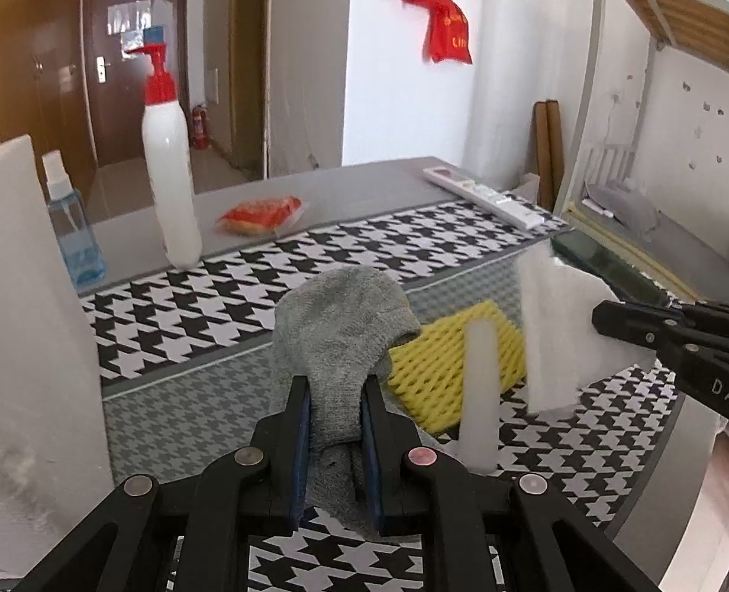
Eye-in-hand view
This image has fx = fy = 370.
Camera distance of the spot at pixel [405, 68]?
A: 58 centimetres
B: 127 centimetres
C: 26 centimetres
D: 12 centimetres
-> B: 127 centimetres
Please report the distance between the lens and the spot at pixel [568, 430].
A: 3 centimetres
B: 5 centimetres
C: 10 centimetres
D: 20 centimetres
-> D: 20 centimetres
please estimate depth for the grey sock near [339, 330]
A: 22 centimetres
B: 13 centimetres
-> B: 13 centimetres
